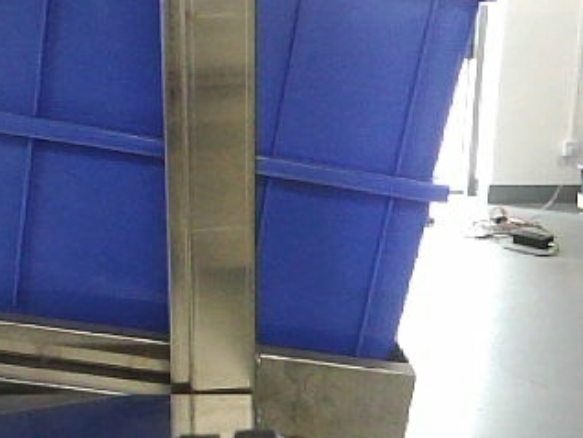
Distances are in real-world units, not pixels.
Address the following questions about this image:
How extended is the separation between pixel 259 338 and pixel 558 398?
2564 mm

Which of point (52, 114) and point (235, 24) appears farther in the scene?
point (52, 114)

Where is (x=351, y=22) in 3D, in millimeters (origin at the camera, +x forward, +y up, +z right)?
(730, 154, 46)

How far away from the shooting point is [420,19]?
73.7 centimetres

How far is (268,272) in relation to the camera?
769 mm

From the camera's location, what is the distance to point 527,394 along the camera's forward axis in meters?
3.11

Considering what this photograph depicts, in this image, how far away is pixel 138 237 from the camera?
74.3cm

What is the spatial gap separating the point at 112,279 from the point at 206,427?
0.597ft

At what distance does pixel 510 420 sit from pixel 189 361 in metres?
2.43

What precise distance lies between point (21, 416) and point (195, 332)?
0.458 ft

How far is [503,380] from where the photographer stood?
10.562 feet

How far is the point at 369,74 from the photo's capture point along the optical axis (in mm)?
742

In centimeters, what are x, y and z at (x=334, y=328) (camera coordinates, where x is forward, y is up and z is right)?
(78.8, -9.6, 3.8)

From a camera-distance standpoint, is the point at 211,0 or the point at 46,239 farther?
the point at 46,239

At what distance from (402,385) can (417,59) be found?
266mm

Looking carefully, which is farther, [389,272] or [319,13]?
[389,272]

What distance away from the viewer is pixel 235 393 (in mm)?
678

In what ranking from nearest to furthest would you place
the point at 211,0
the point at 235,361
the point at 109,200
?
the point at 211,0 < the point at 235,361 < the point at 109,200

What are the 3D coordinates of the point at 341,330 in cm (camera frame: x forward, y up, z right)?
(78.9, -9.8, 4.4)

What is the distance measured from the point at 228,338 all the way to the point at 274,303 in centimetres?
11.0

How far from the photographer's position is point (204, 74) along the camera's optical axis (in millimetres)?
630

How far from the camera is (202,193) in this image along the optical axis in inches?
25.46

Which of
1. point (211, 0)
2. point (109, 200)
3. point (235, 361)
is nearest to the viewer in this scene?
point (211, 0)
